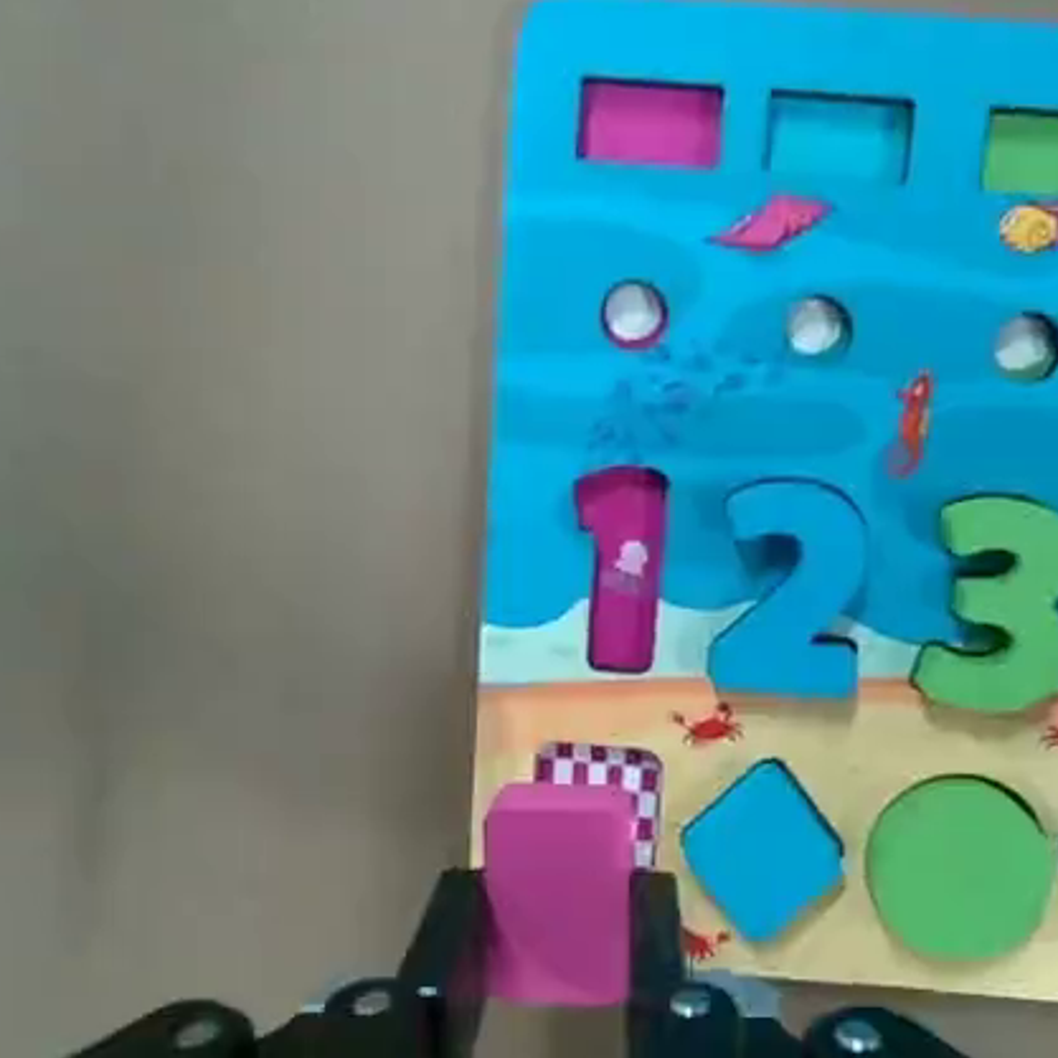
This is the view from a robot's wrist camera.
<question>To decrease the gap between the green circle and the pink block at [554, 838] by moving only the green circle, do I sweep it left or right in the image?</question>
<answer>left</answer>
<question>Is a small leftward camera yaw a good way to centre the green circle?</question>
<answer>no</answer>
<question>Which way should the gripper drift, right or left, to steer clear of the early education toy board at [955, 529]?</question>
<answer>left</answer>
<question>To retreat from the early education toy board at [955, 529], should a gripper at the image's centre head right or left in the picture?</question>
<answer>left</answer>
